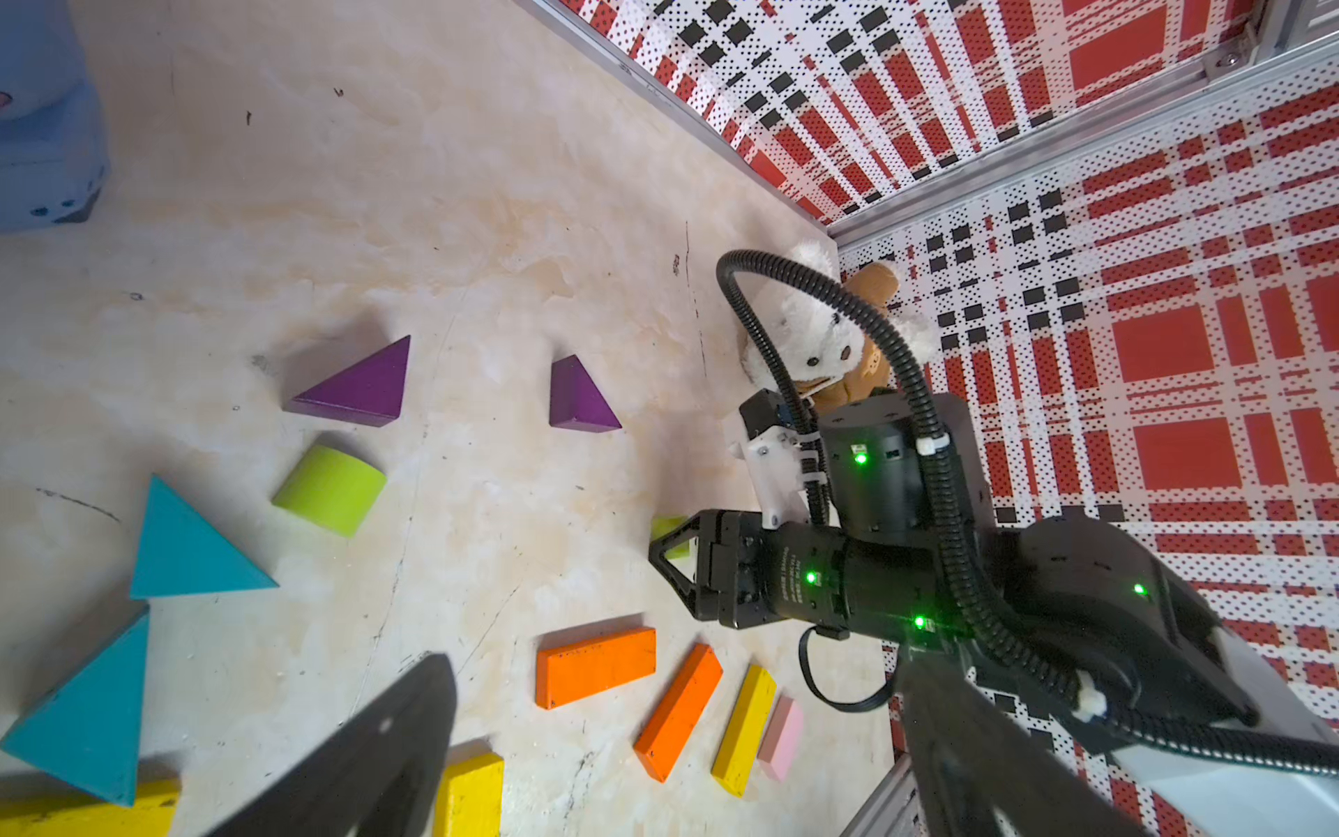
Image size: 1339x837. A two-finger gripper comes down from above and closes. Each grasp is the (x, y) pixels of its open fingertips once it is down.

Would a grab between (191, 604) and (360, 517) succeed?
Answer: No

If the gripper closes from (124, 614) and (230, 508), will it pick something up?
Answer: Yes

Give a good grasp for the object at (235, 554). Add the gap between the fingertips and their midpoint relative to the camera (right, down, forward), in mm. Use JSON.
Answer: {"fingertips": [[96, 618], [245, 509]], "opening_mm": 50, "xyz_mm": [-195, 53, 184]}

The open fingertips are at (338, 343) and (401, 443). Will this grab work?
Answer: Yes

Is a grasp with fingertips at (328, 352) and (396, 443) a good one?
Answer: Yes

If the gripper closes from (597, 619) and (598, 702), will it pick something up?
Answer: Yes

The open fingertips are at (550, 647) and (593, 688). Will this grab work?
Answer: No

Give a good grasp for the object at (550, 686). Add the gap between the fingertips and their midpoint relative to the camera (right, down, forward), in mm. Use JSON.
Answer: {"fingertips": [[595, 705], [596, 618]], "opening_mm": 51, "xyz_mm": [-54, 157, 318]}

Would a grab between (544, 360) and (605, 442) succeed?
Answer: Yes

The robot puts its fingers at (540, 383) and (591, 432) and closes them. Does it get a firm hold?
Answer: No

